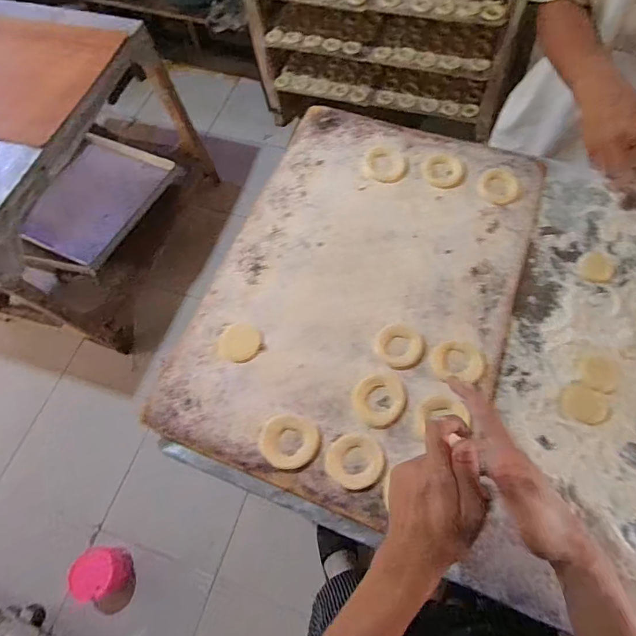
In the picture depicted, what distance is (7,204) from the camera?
3.489 ft

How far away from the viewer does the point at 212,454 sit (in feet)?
1.902

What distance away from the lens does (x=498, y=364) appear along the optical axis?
1.890 feet

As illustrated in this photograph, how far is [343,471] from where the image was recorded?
54.8 centimetres

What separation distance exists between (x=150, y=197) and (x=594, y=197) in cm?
144.2

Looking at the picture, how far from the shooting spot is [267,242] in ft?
2.237

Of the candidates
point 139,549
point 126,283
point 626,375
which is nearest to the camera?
point 626,375

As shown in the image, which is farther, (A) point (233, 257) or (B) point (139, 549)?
(B) point (139, 549)

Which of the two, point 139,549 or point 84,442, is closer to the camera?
point 139,549

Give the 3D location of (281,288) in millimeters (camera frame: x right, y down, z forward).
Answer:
(-52, -47, 652)

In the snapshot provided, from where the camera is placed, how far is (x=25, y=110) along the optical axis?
1.157 metres

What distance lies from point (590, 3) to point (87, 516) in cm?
204.2

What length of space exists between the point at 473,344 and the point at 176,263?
4.487 ft

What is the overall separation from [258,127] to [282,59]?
304 millimetres

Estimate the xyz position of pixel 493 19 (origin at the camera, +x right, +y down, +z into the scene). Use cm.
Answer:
(52.9, -90.2, 122.5)

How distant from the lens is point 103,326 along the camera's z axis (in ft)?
5.185

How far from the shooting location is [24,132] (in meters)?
1.102

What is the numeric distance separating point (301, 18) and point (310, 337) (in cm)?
155.0

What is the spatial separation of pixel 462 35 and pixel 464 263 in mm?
1332

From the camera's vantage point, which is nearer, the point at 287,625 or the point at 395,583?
the point at 395,583

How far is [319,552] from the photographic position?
1344 millimetres

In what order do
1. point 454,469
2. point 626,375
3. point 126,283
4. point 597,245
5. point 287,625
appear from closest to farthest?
1. point 454,469
2. point 626,375
3. point 597,245
4. point 287,625
5. point 126,283

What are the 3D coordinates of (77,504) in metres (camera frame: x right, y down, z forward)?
(-0.862, 0.667, 1.694)
